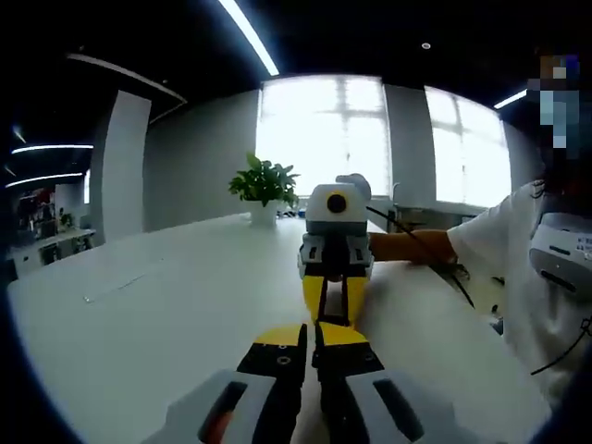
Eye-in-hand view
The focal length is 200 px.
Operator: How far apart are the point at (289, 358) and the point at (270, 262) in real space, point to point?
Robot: Around 0.35 m.
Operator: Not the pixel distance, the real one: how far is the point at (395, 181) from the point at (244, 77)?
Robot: Around 2.48 m.
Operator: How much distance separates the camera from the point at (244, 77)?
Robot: Around 1.98 m.
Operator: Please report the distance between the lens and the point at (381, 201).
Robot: Around 2.24 m.
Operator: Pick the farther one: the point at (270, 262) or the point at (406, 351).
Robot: The point at (270, 262).
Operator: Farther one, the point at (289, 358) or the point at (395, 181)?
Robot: The point at (395, 181).
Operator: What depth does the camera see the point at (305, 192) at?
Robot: Around 2.47 m.
